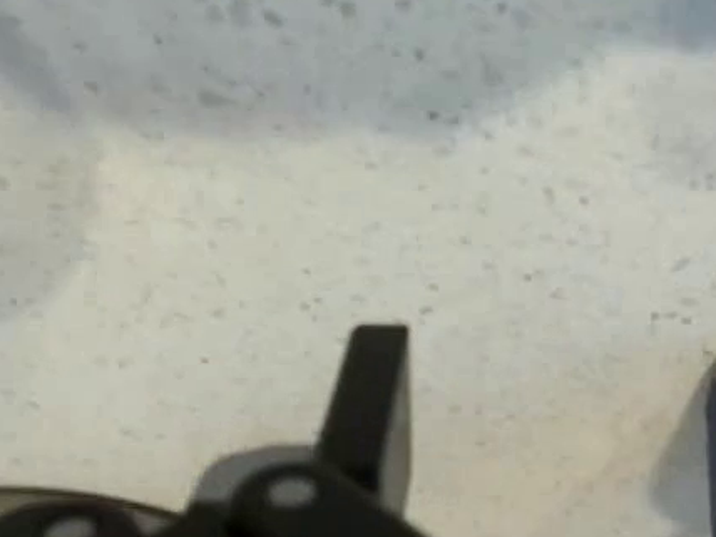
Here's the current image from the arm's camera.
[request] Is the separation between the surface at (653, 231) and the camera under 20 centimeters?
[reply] no
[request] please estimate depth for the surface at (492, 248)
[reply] About 27.1 centimeters.
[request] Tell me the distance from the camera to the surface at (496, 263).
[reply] 27.6 centimeters from the camera.
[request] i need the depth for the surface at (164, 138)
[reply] Roughly 25.0 centimeters.
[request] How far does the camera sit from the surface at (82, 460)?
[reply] It's roughly 40.1 centimeters from the lens.
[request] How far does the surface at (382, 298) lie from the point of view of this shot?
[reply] Approximately 29.5 centimeters.
